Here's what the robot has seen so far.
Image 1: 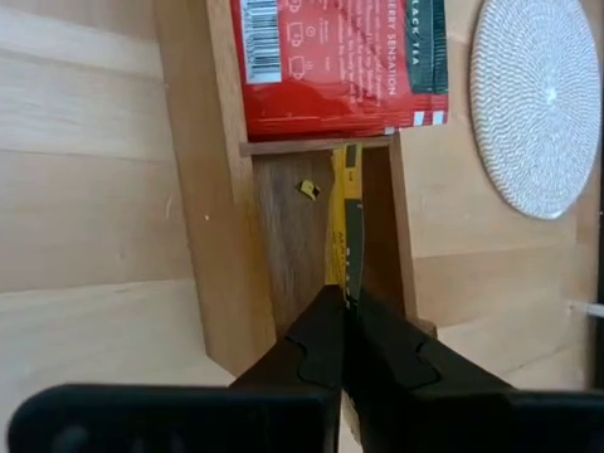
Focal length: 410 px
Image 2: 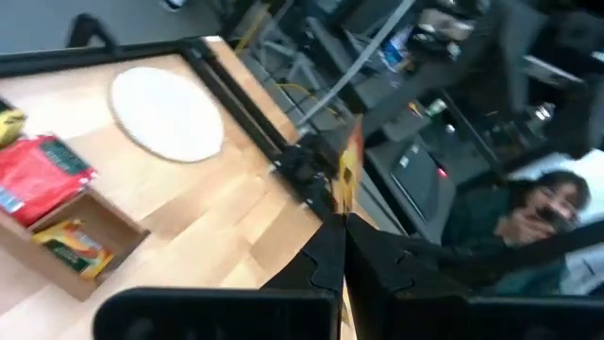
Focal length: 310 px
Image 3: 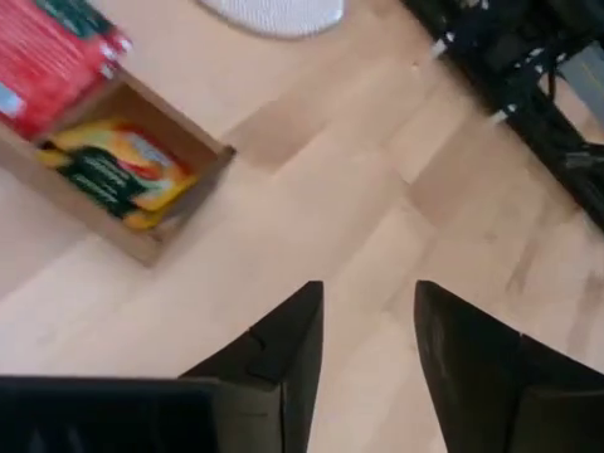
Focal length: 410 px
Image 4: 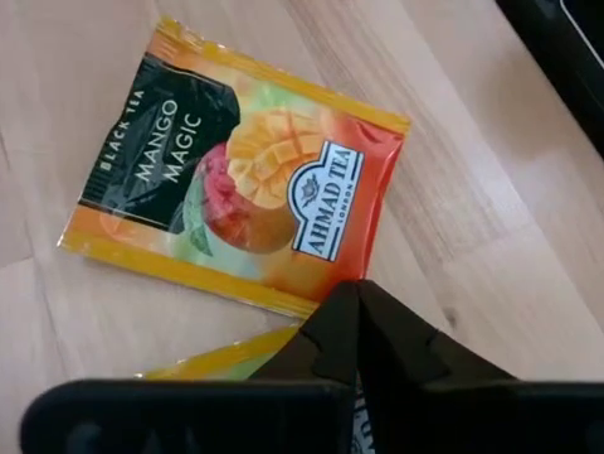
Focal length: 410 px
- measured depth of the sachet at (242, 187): 11.1 centimetres
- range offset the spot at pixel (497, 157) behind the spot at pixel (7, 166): 3.1 centimetres
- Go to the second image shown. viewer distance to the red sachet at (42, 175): 30.2 centimetres
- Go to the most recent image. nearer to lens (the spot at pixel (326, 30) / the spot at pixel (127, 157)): the spot at pixel (127, 157)
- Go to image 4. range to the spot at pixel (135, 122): 11.0 centimetres
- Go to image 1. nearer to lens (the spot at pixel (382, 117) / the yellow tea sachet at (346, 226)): the yellow tea sachet at (346, 226)
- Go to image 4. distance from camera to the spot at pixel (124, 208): 10.4 centimetres
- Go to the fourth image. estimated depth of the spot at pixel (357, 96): 13.5 centimetres
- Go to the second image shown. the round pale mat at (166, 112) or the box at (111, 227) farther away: the round pale mat
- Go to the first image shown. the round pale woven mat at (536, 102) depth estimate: 31.8 centimetres
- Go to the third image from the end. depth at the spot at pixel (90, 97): 44.3 centimetres
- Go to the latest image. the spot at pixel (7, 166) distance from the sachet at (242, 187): 6.0 centimetres
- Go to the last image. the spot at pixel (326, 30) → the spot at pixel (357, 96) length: 2.8 centimetres
